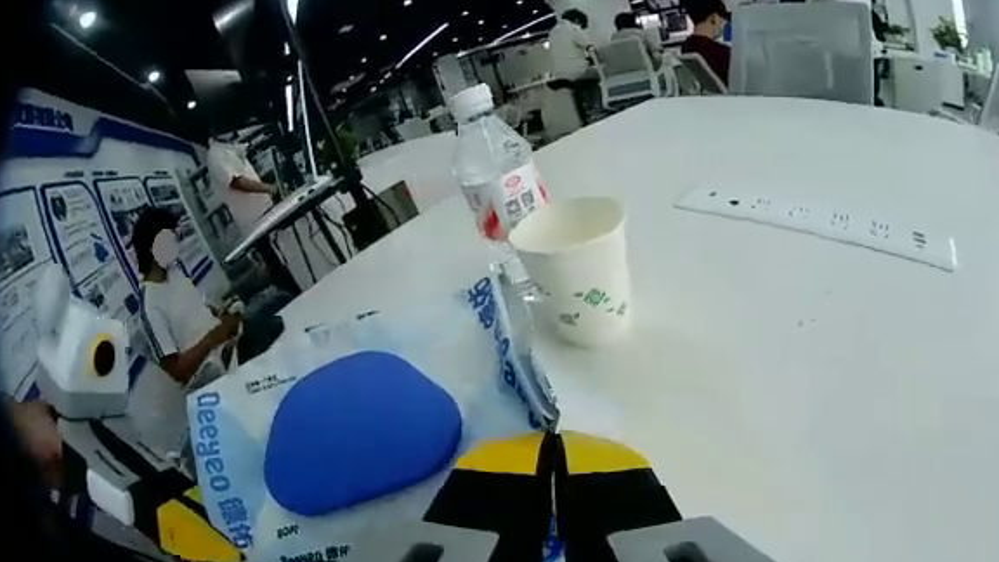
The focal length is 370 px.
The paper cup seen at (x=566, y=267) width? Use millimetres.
Just about 60 mm.

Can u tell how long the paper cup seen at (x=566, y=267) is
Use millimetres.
102 mm, roughly.

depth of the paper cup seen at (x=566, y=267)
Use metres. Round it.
The depth is 0.21 m.

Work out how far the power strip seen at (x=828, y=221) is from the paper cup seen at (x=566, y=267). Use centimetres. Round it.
The distance is about 26 cm.

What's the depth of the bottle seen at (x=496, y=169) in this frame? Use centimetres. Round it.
Close to 26 cm.

